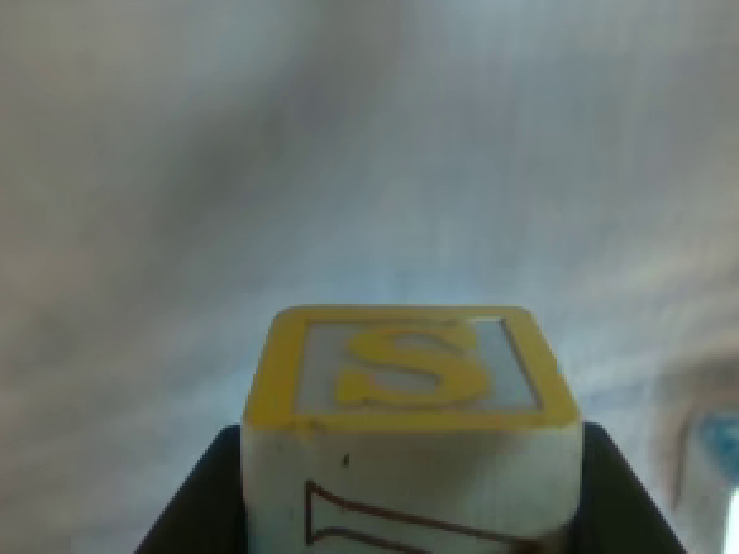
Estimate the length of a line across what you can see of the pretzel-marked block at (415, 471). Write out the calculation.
Physical size ≈ 3.1 cm
Opposite edges: (244, 471), (578, 471)
Size in pixels = 578 - 244 = 334 px
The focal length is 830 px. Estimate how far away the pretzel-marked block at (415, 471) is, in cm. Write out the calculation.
Distance from the camera = focal length · physical size / size in pixels = 830 · 3.1 / 334 = 7.7 cm
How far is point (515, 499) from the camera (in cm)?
7.5
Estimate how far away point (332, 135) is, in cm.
19.2
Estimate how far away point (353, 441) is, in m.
0.074
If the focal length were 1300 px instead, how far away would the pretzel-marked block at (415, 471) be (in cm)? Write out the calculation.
Distance from the camera = focal length · physical size / size in pixels = 1300 · 3.1 / 334 = 12.1 cm
